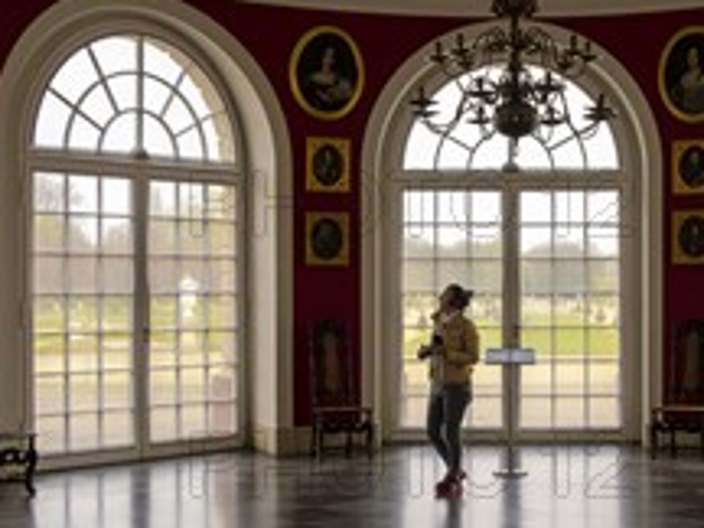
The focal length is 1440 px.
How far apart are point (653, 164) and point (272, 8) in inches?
133

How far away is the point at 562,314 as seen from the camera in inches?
483

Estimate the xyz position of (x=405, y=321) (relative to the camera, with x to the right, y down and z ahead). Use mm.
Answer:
(466, 483, 12308)

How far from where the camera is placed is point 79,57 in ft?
36.2

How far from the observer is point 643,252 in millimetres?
11938

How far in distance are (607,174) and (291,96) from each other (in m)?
2.77

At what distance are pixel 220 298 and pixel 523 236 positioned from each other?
8.54 ft

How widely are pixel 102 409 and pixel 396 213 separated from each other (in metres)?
2.89

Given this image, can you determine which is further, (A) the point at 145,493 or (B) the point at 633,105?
(B) the point at 633,105

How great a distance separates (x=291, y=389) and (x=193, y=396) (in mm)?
778

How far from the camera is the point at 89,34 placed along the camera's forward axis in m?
10.9

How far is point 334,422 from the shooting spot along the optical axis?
38.4 feet

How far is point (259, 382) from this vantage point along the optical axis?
12.0 metres

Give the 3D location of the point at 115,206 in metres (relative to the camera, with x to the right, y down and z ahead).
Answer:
(-1.80, -0.44, 11.32)

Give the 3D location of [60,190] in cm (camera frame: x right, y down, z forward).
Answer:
(-216, -55, 1103)

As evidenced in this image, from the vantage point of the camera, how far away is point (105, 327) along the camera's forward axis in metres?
11.3

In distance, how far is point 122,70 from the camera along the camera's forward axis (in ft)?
37.1

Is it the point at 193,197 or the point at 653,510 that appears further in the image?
the point at 193,197

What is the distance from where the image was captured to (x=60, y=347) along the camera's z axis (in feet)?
36.1

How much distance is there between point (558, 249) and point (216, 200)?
2.92m

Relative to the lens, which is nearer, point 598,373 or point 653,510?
point 653,510
